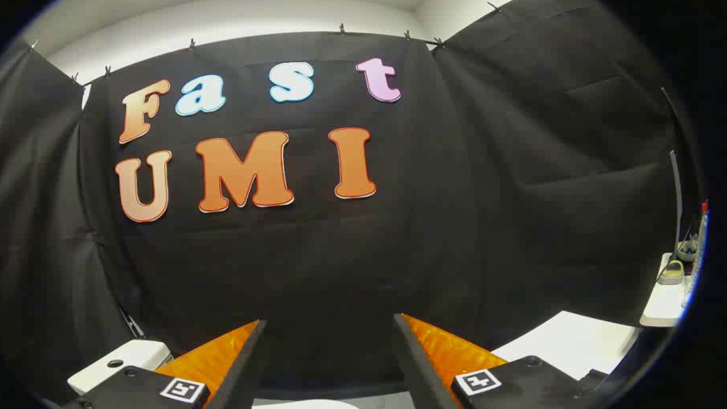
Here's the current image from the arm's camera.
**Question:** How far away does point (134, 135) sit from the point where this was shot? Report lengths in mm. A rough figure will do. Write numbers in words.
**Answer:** Eight hundred ninety-two millimetres.

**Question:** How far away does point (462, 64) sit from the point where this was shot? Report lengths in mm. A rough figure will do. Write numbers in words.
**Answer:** One thousand two hundred eighty-seven millimetres.

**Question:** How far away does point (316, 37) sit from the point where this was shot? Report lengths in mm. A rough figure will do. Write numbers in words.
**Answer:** One thousand two hundred fifty-three millimetres.

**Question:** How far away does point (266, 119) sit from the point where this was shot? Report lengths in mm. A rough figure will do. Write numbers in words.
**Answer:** One thousand eighty-six millimetres.

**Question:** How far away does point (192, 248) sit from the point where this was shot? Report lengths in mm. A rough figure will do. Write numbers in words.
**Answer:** Nine hundred fourteen millimetres.

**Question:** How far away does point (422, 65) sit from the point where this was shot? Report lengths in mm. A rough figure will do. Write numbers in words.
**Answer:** One thousand three hundred fifty-eight millimetres.

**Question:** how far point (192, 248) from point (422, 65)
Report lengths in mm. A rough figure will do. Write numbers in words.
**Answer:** One thousand six hundred seventy-one millimetres.

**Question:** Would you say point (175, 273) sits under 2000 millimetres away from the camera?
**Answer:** Yep.

